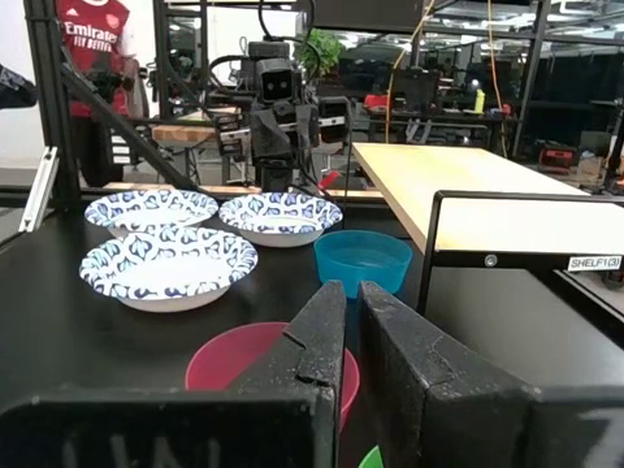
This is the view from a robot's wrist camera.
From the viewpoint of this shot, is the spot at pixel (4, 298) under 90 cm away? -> yes
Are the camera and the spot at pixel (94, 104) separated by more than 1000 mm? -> no
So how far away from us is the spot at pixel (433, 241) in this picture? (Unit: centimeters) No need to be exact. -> I'd estimate 23 cm.
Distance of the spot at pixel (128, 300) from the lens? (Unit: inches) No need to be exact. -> The spot at pixel (128, 300) sits about 15 in away.
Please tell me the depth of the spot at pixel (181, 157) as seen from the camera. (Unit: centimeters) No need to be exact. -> Maybe 180 cm.
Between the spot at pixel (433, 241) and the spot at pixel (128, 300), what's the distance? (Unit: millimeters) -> I get 288 mm.
